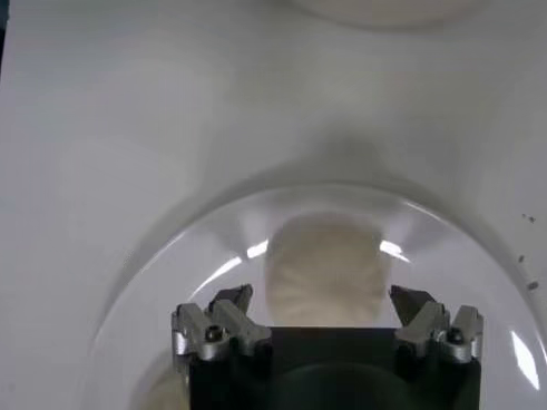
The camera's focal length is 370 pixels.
<question>Estimate depth: the surface at (494, 329). Report lengths in mm. Answer in a sentence.</question>
<answer>Looking through the camera, the surface at (494, 329) is about 243 mm away.</answer>
<question>From the camera, how far is the surface at (520, 260) (mm)? Answer in a sentence.</question>
<answer>The range from the camera to the surface at (520, 260) is 258 mm.</answer>
<question>Not the pixel distance, the real one: how far is the surface at (285, 166) from the surface at (520, 260) (mm)? Answer in a sentence.</question>
<answer>The actual distance between the surface at (285, 166) and the surface at (520, 260) is close to 191 mm.</answer>
<question>i need the depth for the surface at (408, 255)
Report lengths in mm. Answer in a sentence.</question>
<answer>The distance from the camera to the surface at (408, 255) is 247 mm.</answer>
<question>What is the depth value of the surface at (56, 312) (mm)? Answer in a sentence.</question>
<answer>The camera is separated from the surface at (56, 312) by 272 mm.</answer>
